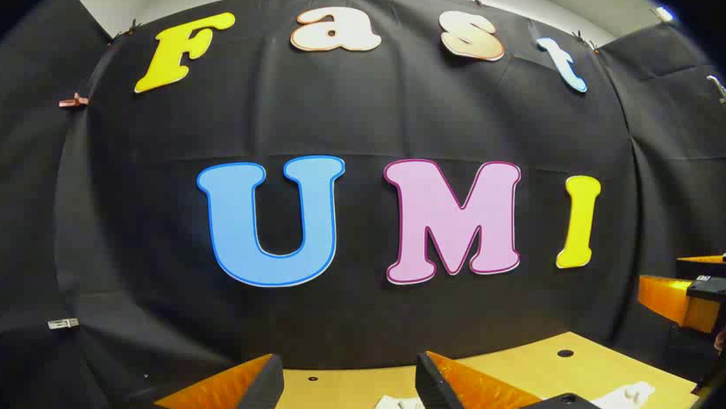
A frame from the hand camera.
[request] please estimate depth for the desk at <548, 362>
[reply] 55.4 cm.
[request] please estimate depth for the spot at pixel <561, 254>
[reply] 65.5 cm.
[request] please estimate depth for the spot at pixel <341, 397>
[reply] 51.9 cm.
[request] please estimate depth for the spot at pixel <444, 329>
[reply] 64.3 cm.
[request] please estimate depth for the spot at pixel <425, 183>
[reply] 62.1 cm.
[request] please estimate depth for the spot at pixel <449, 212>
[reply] 62.4 cm.
